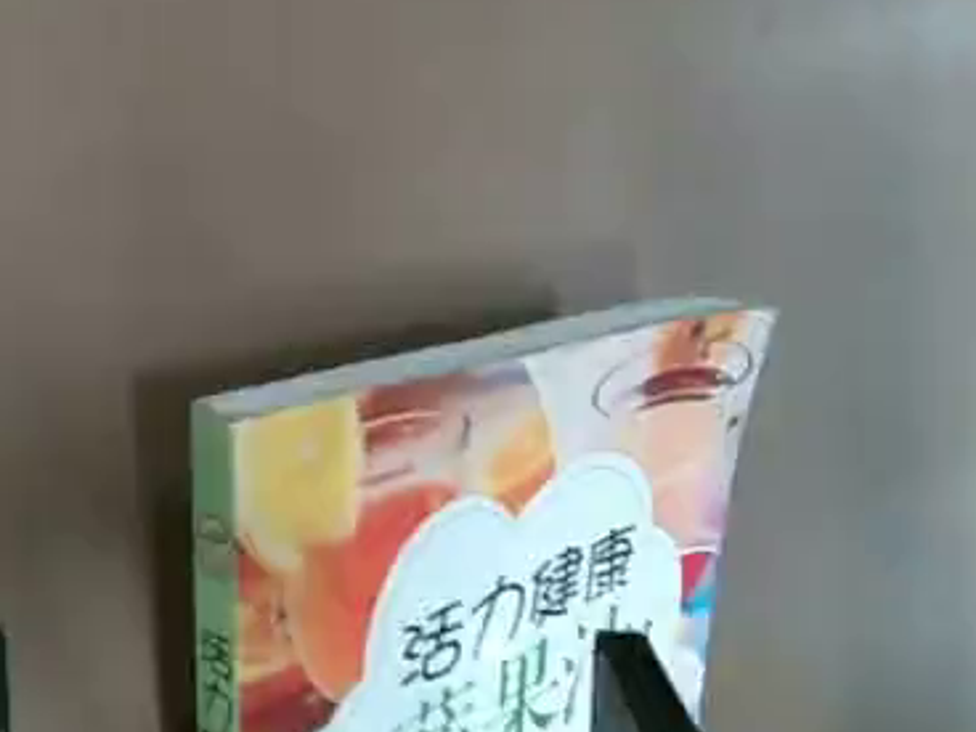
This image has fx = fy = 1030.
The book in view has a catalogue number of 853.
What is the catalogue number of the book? 853
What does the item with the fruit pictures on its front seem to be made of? It seems to be made of paper with a glossy printed cover.
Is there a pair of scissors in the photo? No, there isn't.
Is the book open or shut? Shut
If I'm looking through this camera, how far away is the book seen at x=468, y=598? Roughly 23.1 centimetres.
